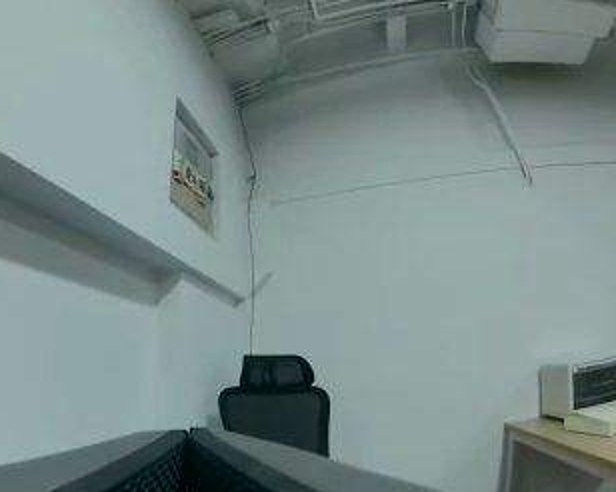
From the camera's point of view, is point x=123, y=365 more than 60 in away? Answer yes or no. No
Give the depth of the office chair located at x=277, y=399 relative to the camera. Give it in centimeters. Around 120.4 cm
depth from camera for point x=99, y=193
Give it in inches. Around 24.4 in
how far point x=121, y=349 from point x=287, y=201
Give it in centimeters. Around 137.9 cm
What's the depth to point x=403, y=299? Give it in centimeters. Around 166.2 cm
